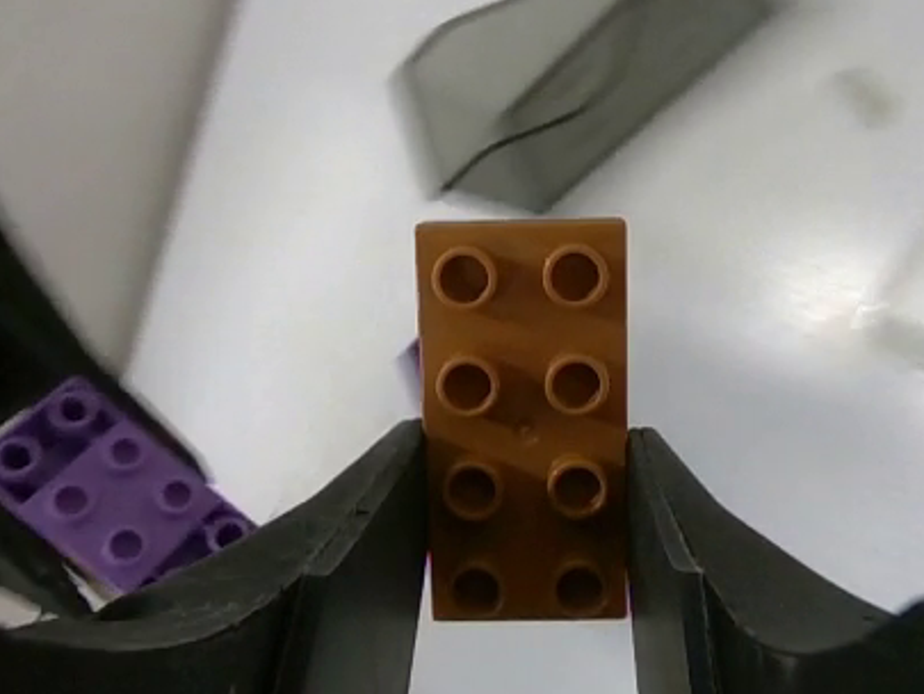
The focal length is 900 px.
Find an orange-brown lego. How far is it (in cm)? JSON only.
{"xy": [525, 297], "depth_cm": 13.3}
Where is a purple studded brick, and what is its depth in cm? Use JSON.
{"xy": [74, 469], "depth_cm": 20.5}
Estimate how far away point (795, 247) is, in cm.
34.3
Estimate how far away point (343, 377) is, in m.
0.533
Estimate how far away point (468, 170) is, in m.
0.383
